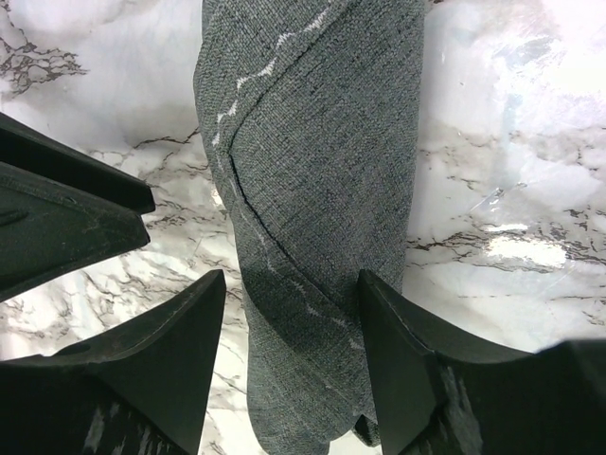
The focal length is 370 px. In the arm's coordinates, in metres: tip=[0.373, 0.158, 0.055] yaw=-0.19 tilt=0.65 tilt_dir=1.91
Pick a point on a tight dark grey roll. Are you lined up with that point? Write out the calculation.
Tight dark grey roll: at (306, 85)
Where the gripper would land if lowered vertically: (290, 278)
Gap right in the image ~ 0.011 m
Gap up in the image ~ 0.071 m
Image right, in the arm's axes = (cos(yaw), sin(yaw)) = (cos(-0.19), sin(-0.19)) = (0.982, -0.189)
Image up, in the arm's axes = (-sin(yaw), cos(yaw)) = (0.189, 0.982)
Move = gap right * image right + gap up * image up = 0.011 * (0.982, -0.189) + 0.071 * (0.189, 0.982) = (0.024, 0.068) m
Target = tip + move = (0.373, 0.158) + (0.024, 0.068) = (0.397, 0.226) m
Length of the move = sqrt(0.024**2 + 0.068**2) = 0.072 m
Lined up (within 0.02 m)? 0.072 >= 0.02, so no
